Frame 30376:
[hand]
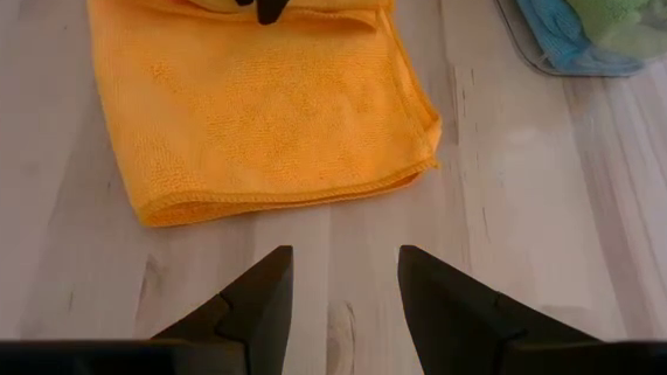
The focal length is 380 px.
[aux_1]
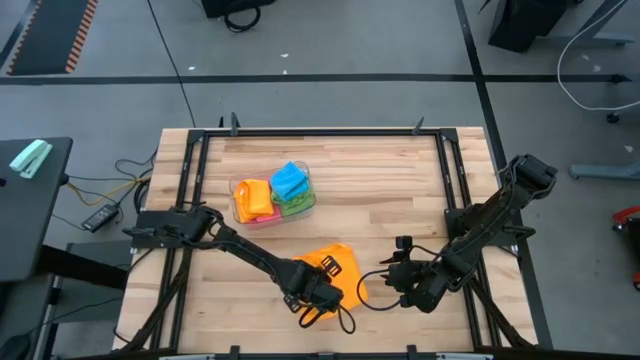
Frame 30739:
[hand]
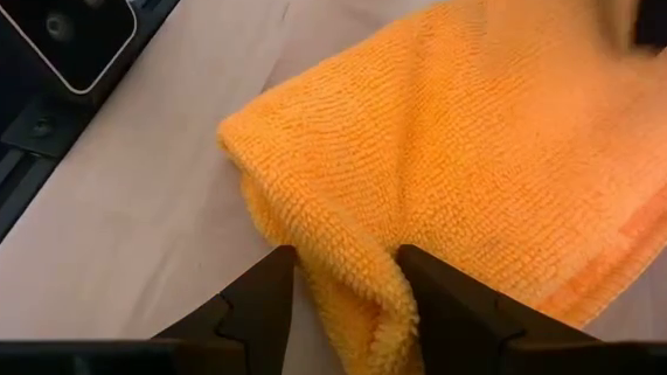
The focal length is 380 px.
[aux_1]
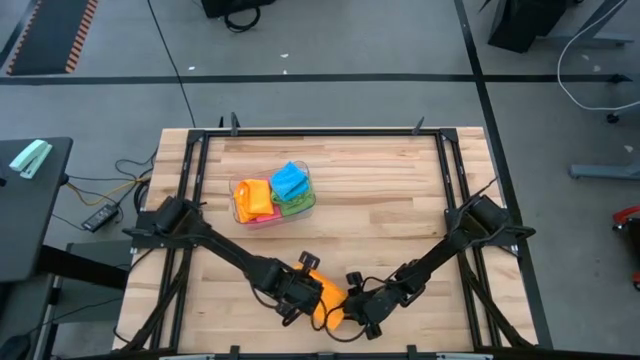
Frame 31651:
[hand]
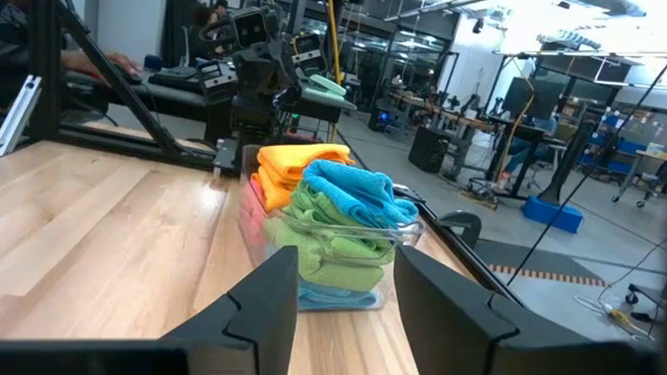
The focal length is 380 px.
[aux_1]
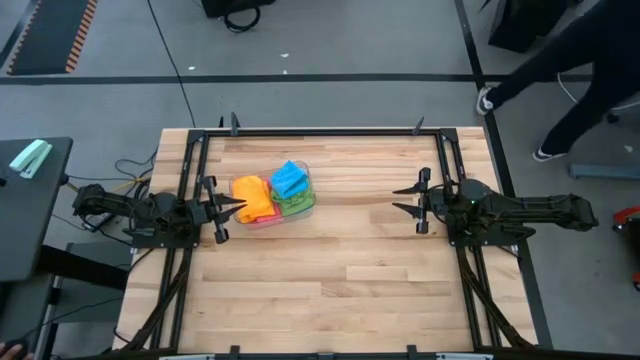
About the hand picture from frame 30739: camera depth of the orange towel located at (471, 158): 0.128 meters
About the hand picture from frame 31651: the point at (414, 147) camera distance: 5.483 meters
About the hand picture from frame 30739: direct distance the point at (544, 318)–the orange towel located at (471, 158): 0.070 meters
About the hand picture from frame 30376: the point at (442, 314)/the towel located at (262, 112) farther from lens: the towel located at (262, 112)
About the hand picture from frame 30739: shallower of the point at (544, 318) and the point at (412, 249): the point at (544, 318)
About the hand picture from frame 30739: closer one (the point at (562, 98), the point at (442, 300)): the point at (442, 300)
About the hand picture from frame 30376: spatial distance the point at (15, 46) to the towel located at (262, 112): 0.133 meters
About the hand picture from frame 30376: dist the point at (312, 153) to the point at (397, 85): 0.082 meters
